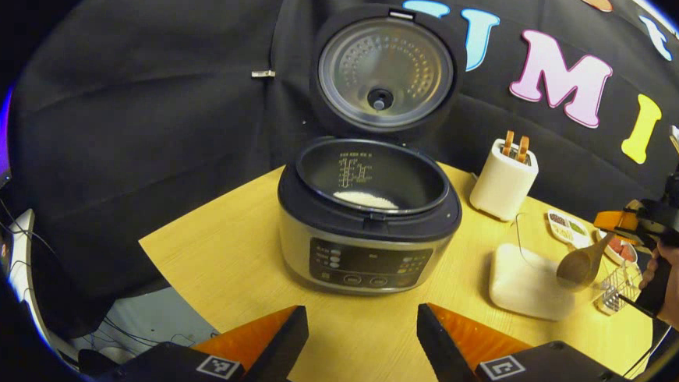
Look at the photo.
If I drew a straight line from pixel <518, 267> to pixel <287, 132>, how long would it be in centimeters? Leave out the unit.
93.9
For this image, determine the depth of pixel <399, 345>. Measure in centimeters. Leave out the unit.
25.2
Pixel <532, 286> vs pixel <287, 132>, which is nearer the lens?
pixel <532, 286>
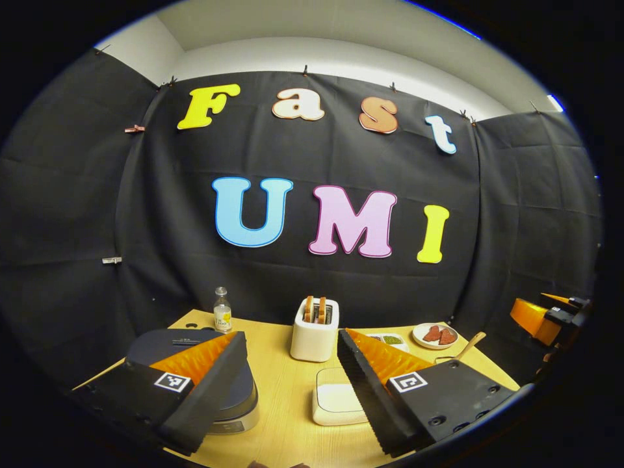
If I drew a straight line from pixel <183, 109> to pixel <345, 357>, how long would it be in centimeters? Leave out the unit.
122.8
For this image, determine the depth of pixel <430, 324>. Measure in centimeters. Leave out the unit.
72.1
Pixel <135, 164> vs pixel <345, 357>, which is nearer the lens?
pixel <345, 357>
